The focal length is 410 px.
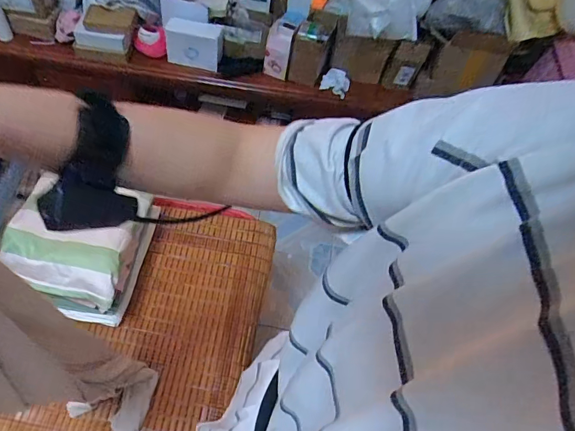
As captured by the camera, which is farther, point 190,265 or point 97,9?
point 97,9

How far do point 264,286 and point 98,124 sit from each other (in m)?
0.75

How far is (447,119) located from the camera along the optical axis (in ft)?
0.88

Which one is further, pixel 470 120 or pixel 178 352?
pixel 178 352

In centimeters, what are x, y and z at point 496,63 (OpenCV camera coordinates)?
(55.9, -41.0, 127.5)

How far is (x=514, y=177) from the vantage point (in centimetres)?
22.1

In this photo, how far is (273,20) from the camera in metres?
1.24

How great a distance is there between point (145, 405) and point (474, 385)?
736 mm

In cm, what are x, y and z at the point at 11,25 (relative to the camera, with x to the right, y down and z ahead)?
(-85.9, -59.0, 122.6)

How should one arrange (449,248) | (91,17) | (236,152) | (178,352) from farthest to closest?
(91,17) → (178,352) → (236,152) → (449,248)

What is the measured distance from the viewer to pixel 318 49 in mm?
1179

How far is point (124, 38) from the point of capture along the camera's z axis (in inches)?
47.65

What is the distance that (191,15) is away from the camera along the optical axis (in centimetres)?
122.0

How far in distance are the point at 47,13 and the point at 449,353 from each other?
57.74 inches

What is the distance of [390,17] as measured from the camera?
1.12 meters

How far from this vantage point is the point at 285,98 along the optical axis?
1.34 meters

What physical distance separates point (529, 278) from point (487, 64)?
123.3 centimetres

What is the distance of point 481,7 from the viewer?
1.17m

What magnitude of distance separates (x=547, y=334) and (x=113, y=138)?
277mm

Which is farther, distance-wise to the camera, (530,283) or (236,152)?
(236,152)

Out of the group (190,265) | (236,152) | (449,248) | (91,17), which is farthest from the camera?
(91,17)

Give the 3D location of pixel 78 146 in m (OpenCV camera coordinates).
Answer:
(-0.147, -0.048, 0.275)

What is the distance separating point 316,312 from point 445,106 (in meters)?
0.18
